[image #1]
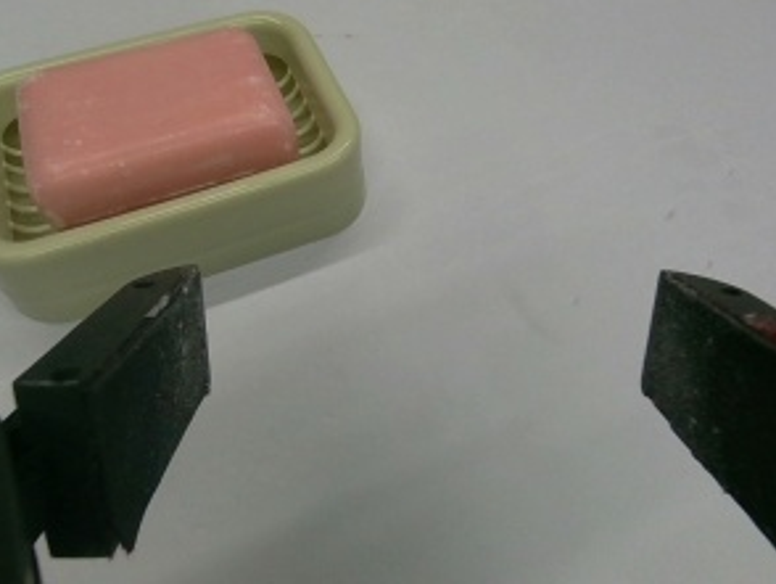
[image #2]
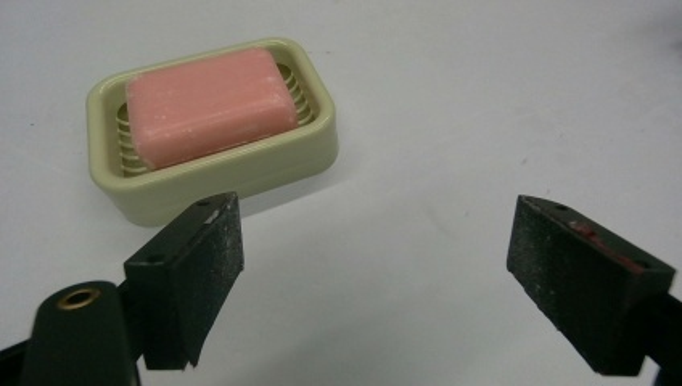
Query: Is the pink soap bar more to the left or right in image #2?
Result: Left.
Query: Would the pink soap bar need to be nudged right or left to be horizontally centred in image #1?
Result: Right.
